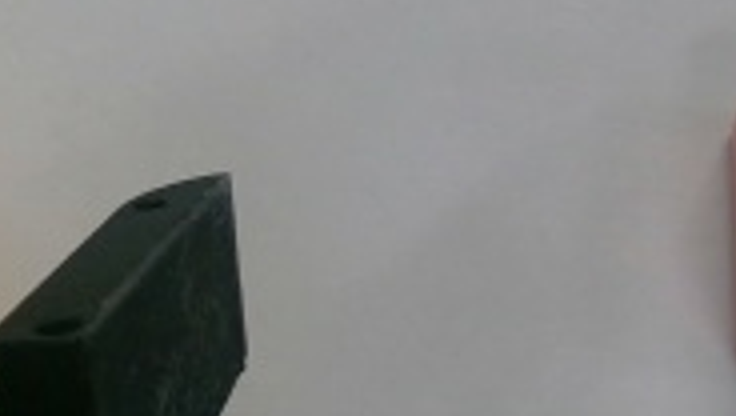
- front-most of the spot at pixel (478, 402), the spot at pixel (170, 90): spot at pixel (478, 402)
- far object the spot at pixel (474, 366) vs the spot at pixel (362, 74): spot at pixel (362, 74)
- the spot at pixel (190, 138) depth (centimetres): 23.6
